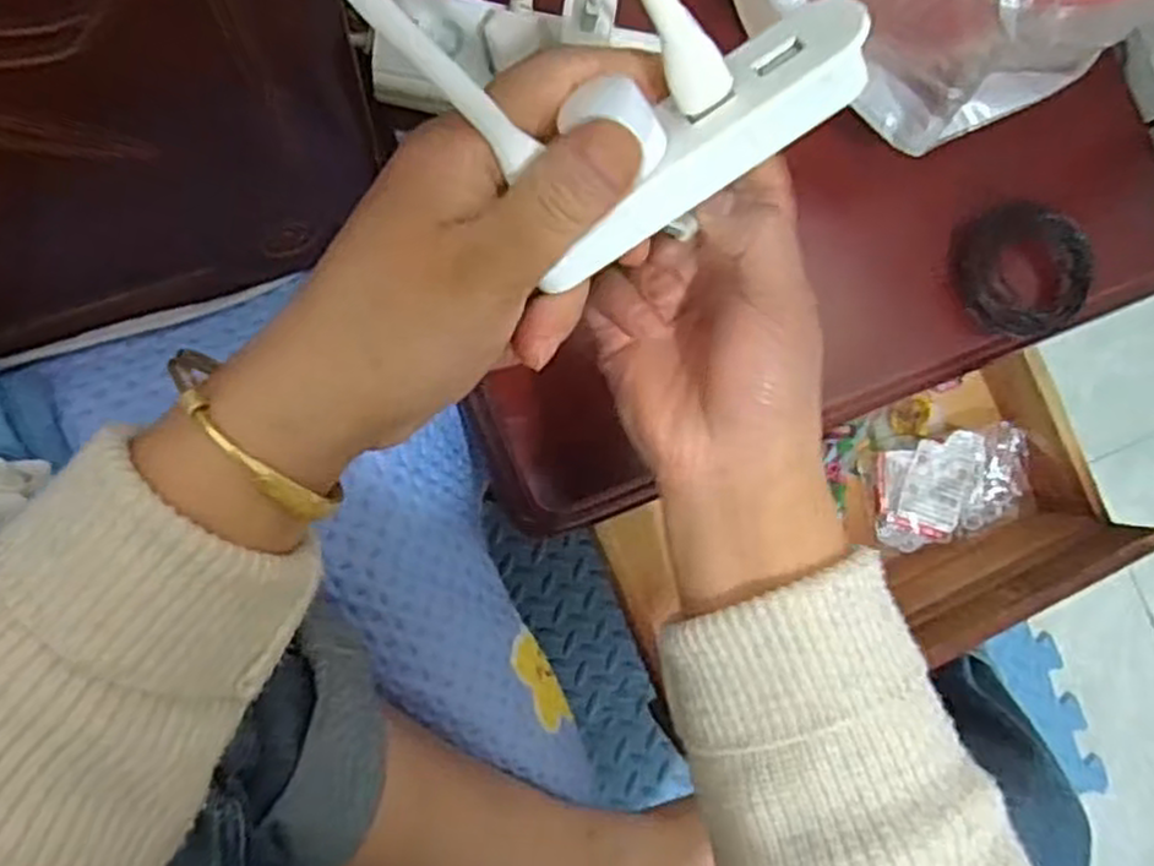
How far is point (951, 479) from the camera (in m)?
0.672
